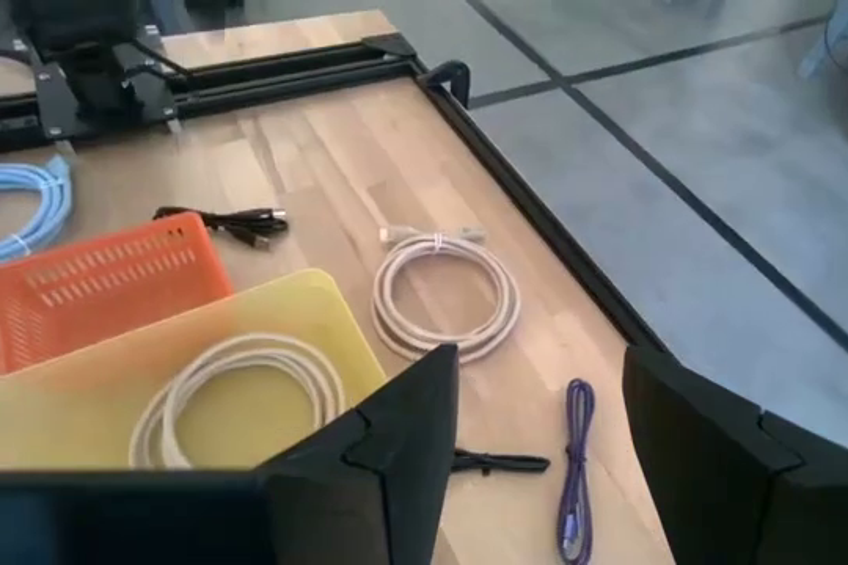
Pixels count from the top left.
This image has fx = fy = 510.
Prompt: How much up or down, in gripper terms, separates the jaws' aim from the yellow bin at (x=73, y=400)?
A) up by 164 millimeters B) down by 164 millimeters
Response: B

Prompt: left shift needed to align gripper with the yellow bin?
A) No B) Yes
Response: B

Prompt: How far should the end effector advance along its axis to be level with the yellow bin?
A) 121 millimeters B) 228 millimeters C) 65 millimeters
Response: B

